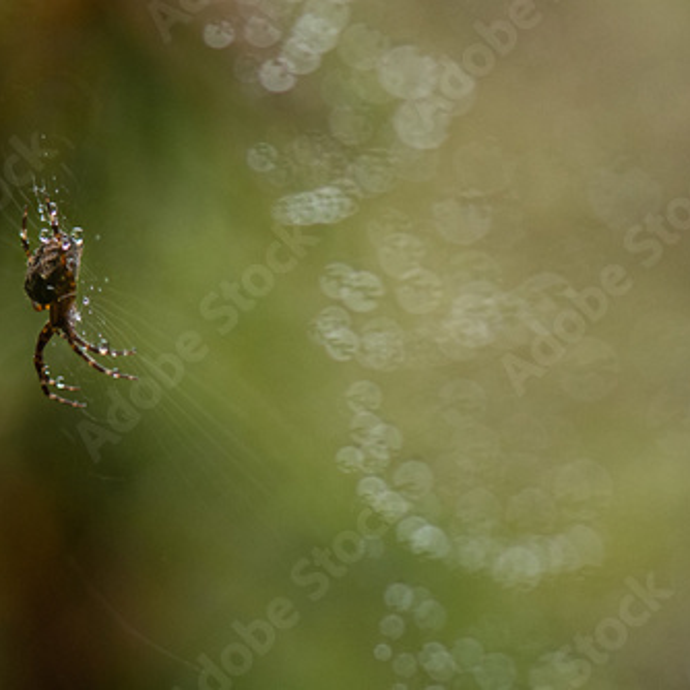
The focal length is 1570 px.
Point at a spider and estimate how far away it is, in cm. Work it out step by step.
Pixel: (60, 300)
Opposite edges: (46, 197), (83, 405)
Span in the image = sqrt((83 - 46)**2 + (405 - 197)**2) = 211 px
Actual span ~ 2.1 cm
Distance = focal length * actual span / span in the image = 1570 * 2.1 / 211 = 15.6 cm
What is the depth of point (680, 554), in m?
0.209
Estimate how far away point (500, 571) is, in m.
0.194
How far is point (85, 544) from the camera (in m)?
0.184
